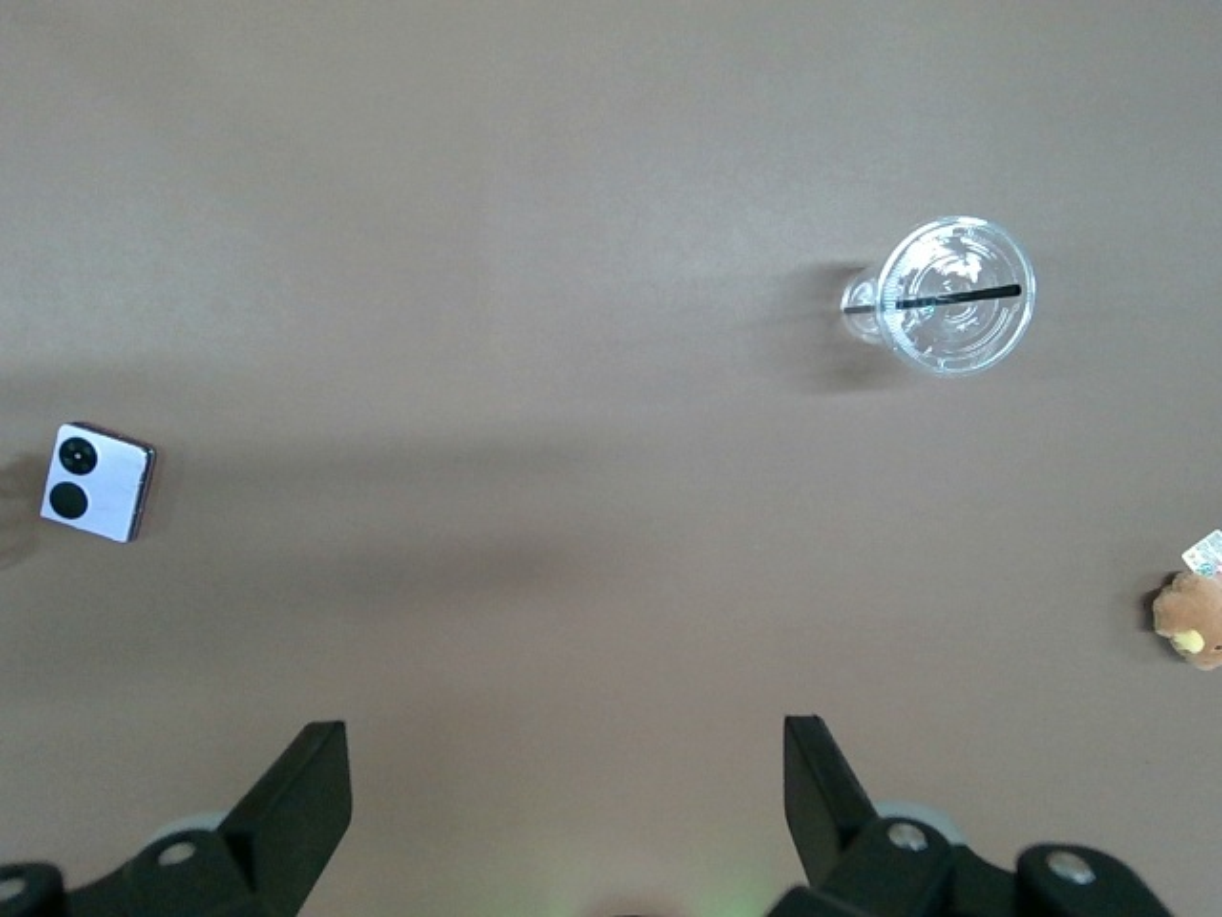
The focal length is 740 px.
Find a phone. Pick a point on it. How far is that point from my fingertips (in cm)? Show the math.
Where the fingertips would meet: at (566, 730), depth ≈ 16.4 cm
Phone: at (96, 480), depth ≈ 60.7 cm
Forward = object depth - fingertip depth = 60.7 - 16.4 = 44.3 cm
Right of the fingertips ≈ -42.0 cm
Down from the fingertips ≈ -4.4 cm
Straight-line distance = √(forward² + right² + down²) = √(44.3² + (-42.0)² + (-4.4)²) = 61.2 cm
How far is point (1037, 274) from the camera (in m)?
0.583
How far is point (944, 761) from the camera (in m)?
0.655
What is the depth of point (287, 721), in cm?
66.1
